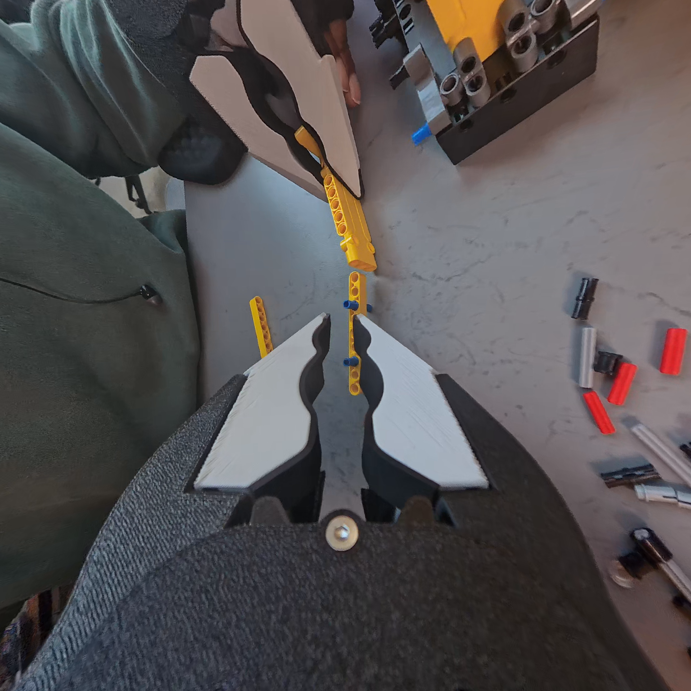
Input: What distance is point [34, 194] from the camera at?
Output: 24.1 cm.
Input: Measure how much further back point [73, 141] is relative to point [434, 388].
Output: 21.9 cm.
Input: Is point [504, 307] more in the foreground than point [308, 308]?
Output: Yes.
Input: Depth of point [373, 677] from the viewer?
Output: 3.7 cm.
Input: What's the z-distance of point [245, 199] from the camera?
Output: 26.0 cm.
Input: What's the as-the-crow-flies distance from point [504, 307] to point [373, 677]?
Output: 13.4 cm.
